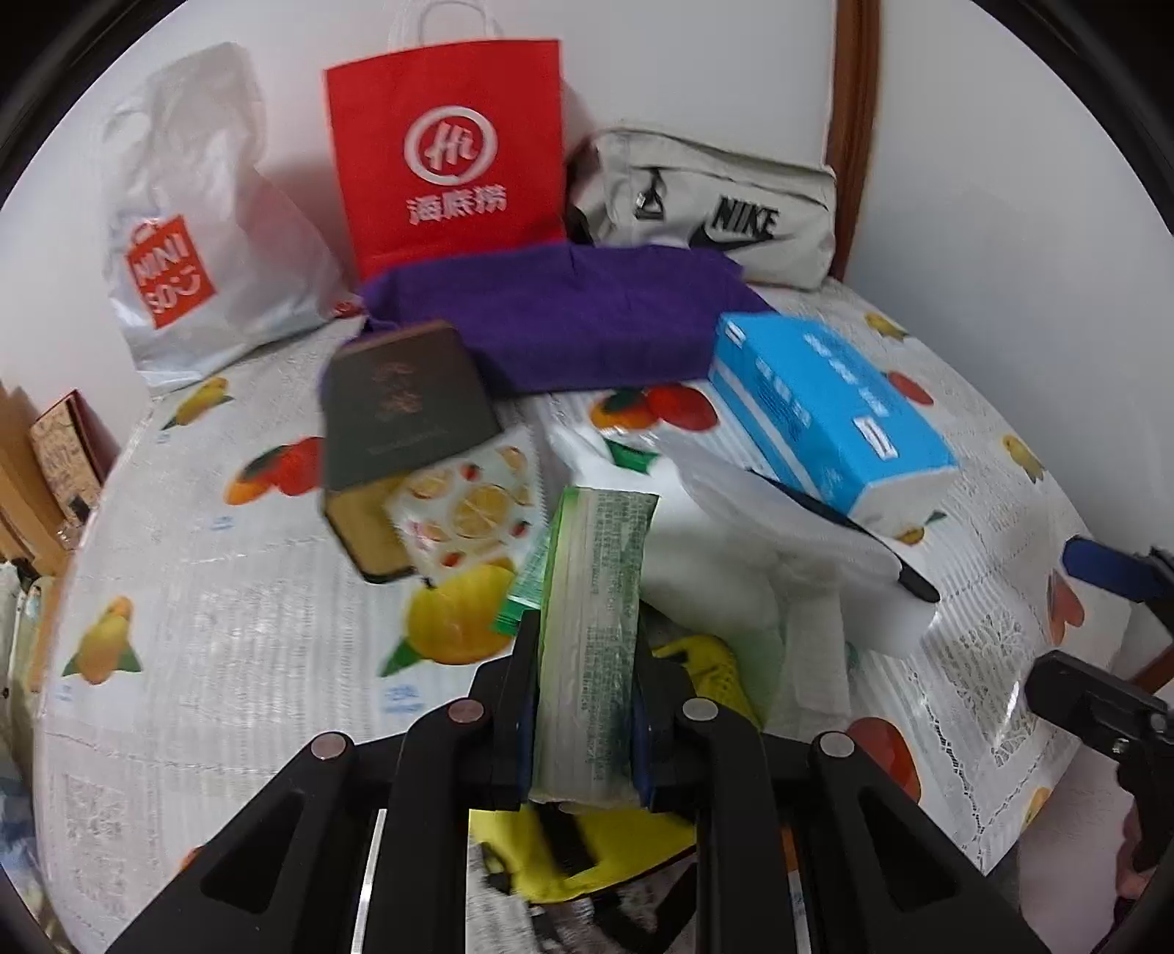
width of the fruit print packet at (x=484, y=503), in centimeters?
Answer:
6.3
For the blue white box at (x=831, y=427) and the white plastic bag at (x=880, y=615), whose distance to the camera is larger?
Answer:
blue white box
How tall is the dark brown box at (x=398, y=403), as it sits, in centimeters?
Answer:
6.3
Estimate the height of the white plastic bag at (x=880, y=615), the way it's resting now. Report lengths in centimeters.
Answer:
8.0
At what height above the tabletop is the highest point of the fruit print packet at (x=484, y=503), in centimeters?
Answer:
5.7
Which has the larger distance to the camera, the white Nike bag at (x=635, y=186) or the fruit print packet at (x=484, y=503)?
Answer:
white Nike bag
